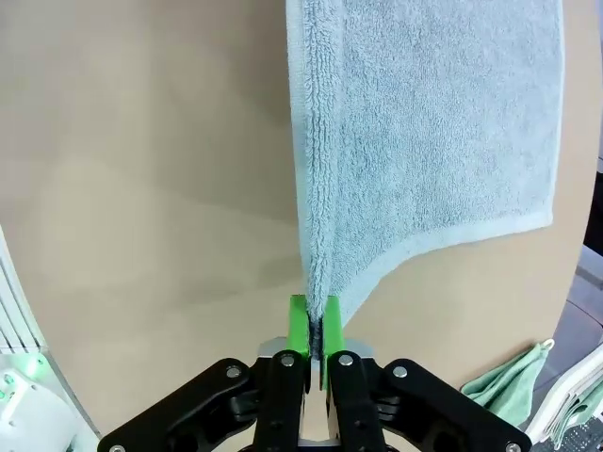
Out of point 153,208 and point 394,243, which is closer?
point 153,208

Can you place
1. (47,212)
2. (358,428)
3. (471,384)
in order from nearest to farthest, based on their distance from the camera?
(358,428) < (47,212) < (471,384)

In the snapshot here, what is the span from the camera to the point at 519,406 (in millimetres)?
393

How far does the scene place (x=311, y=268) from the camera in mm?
133

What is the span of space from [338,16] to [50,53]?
184mm

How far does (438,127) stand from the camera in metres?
0.214

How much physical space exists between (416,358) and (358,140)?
0.229 metres

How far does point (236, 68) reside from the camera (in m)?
0.187

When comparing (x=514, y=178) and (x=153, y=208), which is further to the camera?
(x=514, y=178)

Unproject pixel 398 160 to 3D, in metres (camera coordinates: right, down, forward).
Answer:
(0.063, -0.049, 0.215)

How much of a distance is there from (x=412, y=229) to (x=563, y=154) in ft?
0.690

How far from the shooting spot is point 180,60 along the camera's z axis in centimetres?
17.7

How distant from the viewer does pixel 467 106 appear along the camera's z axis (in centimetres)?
21.4

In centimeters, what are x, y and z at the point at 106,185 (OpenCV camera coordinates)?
(-12.6, -3.1, 19.2)

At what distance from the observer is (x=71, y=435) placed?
15.03 inches

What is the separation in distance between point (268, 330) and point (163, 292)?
8.6cm

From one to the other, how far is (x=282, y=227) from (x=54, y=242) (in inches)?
6.49

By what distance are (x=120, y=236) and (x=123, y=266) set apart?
22 mm

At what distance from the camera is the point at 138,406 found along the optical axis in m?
0.259

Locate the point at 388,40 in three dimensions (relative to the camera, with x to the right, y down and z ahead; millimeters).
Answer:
(53, -120, 183)

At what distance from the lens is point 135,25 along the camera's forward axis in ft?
0.528

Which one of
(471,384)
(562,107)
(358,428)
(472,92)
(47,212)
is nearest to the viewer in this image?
(358,428)
